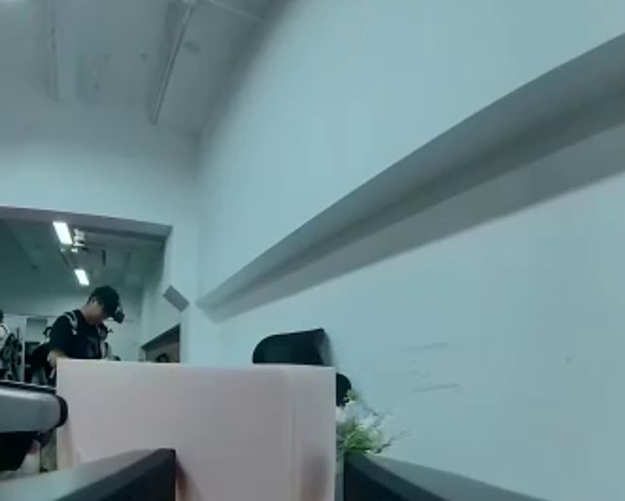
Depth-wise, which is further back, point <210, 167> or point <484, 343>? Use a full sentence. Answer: Between point <210, 167> and point <484, 343>, the one lying at greater depth is point <210, 167>.
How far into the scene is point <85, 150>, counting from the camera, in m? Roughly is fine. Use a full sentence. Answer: The camera's distance to point <85, 150> comes out to 1.9 meters.
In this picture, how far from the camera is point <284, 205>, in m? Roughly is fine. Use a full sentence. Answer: Seen from the camera, point <284, 205> lies at a depth of 1.1 meters.
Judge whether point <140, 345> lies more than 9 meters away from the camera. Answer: no
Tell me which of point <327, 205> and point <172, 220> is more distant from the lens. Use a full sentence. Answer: In this photo, of point <327, 205> and point <172, 220>, the more distant one is point <172, 220>.
